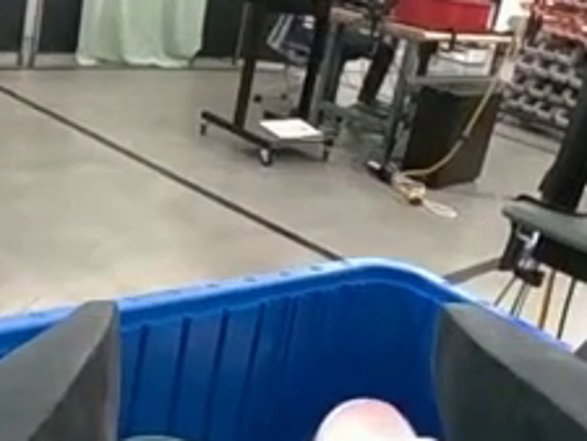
depth at the surface at <340, 116>:
17 feet
the surface at <366, 3> depth:
15 feet
spatial distance the surface at <168, 9> to the surface at <37, 324>:
18 feet
the surface at <429, 131> or the surface at <37, 324> in front:
the surface at <37, 324>
